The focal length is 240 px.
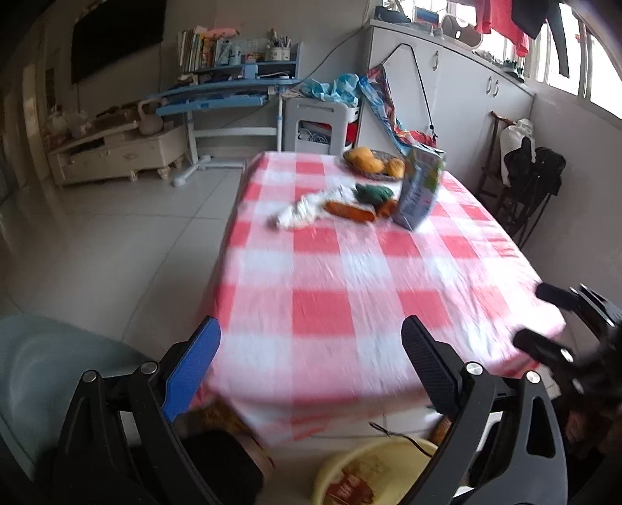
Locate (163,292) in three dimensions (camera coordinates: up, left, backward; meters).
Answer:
(-0.141, 0.516, -0.727)

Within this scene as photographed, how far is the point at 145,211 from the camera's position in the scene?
1.069 meters

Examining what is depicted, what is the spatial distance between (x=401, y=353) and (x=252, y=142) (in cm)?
164.9

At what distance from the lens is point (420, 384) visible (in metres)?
0.171

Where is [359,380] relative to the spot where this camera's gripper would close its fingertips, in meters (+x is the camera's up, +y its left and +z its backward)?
(-0.070, -0.041, -0.045)

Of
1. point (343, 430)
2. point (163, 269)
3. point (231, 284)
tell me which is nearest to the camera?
point (231, 284)

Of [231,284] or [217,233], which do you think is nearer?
[231,284]

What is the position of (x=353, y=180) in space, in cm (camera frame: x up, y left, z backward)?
(14.0, -8.5, -44.4)

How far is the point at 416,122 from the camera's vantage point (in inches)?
44.24

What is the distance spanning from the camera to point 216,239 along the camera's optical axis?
943mm

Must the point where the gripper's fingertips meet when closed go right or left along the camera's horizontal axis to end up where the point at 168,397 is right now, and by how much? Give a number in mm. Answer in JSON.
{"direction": "left", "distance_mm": 46}

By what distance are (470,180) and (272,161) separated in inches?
58.56

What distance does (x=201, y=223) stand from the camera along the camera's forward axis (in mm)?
1014

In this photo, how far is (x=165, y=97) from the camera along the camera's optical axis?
2.972ft

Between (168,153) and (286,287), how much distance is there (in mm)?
1486

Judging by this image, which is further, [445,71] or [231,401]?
[445,71]

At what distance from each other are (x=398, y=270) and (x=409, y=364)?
0.123 m

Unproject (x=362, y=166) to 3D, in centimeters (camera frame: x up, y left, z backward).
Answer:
(17.4, -10.7, -45.1)

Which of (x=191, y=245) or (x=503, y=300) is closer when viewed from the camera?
(x=503, y=300)

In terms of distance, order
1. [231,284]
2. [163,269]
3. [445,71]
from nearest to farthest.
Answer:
1. [231,284]
2. [163,269]
3. [445,71]

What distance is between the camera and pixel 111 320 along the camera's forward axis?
1.991 feet

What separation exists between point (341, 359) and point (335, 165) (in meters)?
0.408

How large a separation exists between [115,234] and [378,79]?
1.577m

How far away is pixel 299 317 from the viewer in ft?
0.713

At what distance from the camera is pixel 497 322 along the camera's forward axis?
21.8 cm

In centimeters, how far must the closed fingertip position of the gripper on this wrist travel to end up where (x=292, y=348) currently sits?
7.9

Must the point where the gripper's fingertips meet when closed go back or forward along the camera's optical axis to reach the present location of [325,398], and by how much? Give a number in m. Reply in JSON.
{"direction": "forward", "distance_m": 0.035}
